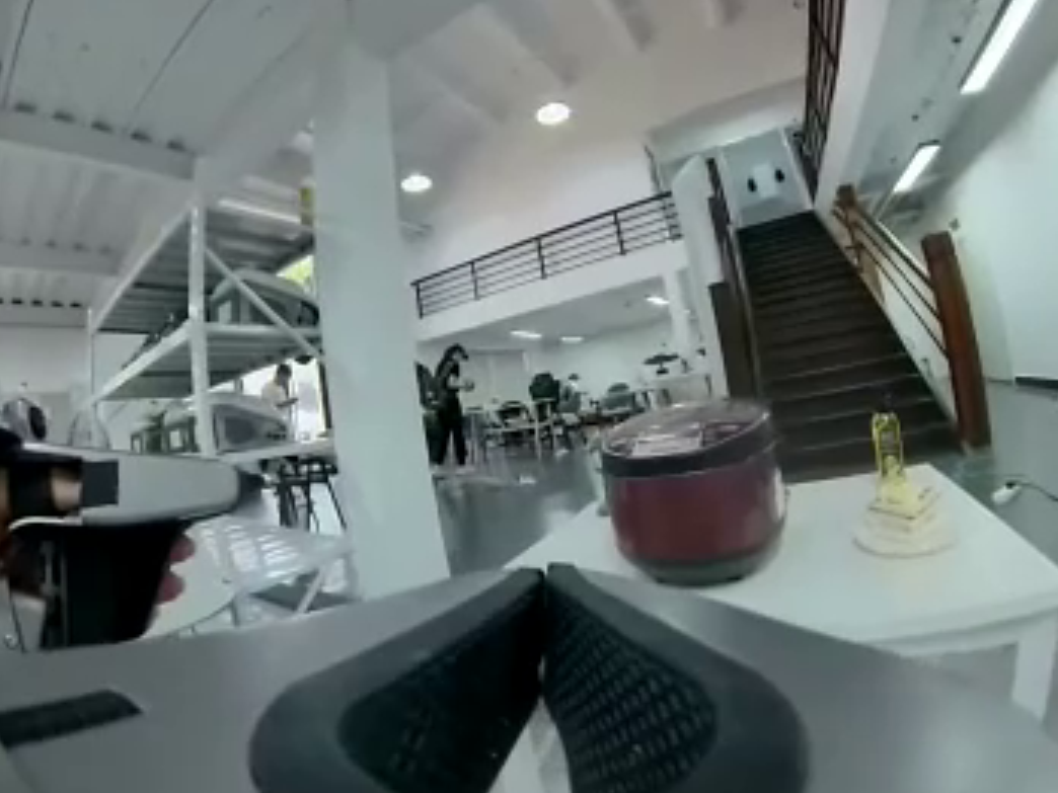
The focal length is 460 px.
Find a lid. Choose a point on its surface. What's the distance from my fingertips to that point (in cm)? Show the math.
Where the fingertips would meet: at (522, 562), depth ≈ 10.7 cm
Lid: at (697, 435), depth ≈ 56.8 cm
Forward = object depth - fingertip depth = 56.8 - 10.7 = 46.1 cm
Right of the fingertips ≈ 19.5 cm
Down from the fingertips ≈ 6.1 cm
Distance = √(forward² + right² + down²) = √(46.1² + 19.5² + 6.1²) = 50.4 cm
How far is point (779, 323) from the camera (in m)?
4.054
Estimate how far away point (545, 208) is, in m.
7.942
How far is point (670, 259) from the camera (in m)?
6.898
